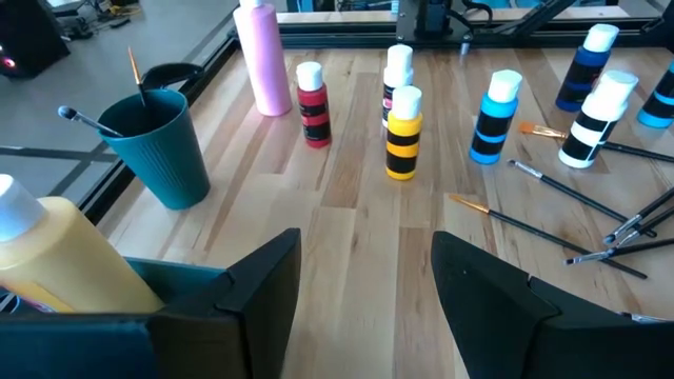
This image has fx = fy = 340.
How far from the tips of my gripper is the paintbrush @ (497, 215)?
26.2 centimetres
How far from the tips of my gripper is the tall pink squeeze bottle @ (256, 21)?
36.8 centimetres
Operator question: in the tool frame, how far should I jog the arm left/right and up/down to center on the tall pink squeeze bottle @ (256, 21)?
10.6 centimetres to the left and 10.7 centimetres up
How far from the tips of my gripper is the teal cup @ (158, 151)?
26.6 centimetres
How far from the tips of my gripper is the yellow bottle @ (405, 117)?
23.5 centimetres
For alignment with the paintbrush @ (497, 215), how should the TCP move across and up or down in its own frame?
14.2 centimetres to the right and 7.8 centimetres down
